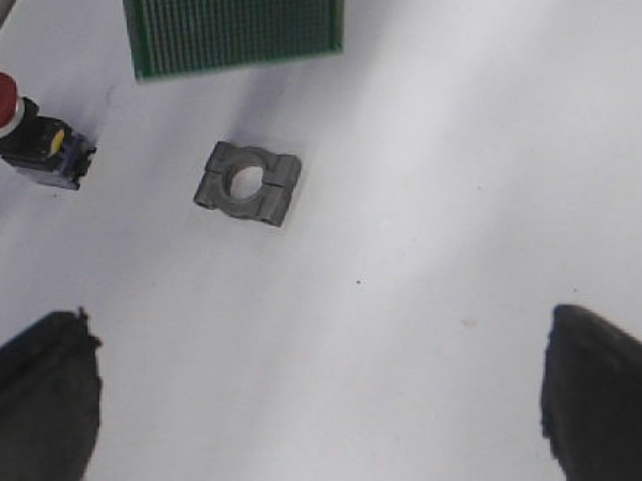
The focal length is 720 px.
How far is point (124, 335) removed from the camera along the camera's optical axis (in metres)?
0.36

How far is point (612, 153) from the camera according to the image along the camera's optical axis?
1.068 feet

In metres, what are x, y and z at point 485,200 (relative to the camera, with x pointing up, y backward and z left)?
(0.019, -0.335, -0.076)

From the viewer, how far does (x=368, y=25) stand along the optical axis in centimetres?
39.2

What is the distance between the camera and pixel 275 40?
0.25 meters

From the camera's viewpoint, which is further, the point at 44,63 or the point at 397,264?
the point at 44,63

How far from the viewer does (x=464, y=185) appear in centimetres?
34.1

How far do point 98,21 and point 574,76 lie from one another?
0.29 m

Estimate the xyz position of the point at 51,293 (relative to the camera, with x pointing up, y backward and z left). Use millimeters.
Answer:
(-28, -385, 143)

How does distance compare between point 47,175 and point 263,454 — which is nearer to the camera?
point 263,454

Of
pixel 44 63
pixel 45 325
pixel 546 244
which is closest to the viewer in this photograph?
pixel 45 325

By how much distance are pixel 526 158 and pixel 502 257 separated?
5.0 cm

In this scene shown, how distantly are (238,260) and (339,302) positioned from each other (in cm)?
5.8

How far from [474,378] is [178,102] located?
0.23 meters

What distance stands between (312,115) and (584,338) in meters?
0.29

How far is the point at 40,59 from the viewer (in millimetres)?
453

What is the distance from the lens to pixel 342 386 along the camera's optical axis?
324 mm

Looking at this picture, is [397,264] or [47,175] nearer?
[397,264]

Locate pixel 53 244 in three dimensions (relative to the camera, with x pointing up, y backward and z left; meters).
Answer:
(-0.002, -0.397, 0.148)

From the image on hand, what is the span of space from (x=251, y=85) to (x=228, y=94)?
0.01m

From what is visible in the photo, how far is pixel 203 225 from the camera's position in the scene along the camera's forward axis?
0.38 meters

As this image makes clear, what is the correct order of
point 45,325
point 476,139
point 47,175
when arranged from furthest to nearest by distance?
point 47,175 > point 476,139 > point 45,325

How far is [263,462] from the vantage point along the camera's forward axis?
32.2 centimetres
